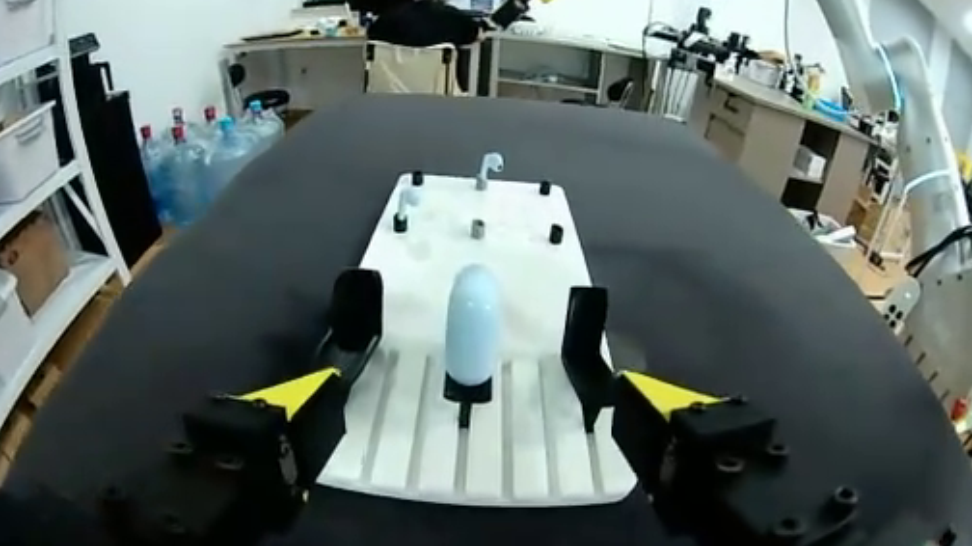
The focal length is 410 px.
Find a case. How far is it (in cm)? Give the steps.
Location: (473, 327)
Endpoints: (469, 387), (477, 265)
Apparent span = sqrt((477 - 469)^2 + (387 - 265)^2) = 122 px
True span ≈ 5.4 cm
Depth = focal length * true span / apparent span = 410 * 5.4 / 122 = 18.1 cm
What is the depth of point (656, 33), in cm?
200.2
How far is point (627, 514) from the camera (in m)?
0.137
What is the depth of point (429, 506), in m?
0.141
